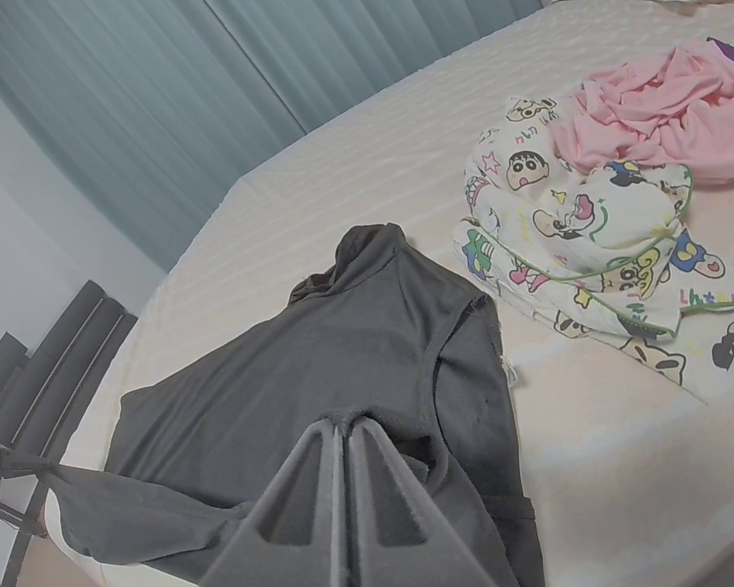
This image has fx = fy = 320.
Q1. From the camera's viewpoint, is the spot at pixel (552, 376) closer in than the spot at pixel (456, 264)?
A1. Yes.

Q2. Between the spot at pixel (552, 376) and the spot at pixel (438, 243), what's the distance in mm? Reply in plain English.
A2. The vector from the spot at pixel (552, 376) to the spot at pixel (438, 243) has a length of 201 millimeters.

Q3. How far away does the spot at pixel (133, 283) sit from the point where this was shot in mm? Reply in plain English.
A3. The camera's distance to the spot at pixel (133, 283) comes out to 2034 millimeters.

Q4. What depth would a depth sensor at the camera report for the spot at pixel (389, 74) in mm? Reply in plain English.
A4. From the lens, the spot at pixel (389, 74) is about 1309 millimeters away.

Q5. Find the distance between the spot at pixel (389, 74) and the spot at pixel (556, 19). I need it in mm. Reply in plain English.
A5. The distance separating the spot at pixel (389, 74) and the spot at pixel (556, 19) is roughly 829 millimeters.

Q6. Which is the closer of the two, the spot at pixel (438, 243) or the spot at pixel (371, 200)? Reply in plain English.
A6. In this photo, of the spot at pixel (438, 243) and the spot at pixel (371, 200), the one closer to the camera is the spot at pixel (438, 243).

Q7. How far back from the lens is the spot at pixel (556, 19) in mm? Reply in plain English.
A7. The spot at pixel (556, 19) lies at roughly 667 millimeters from the camera.

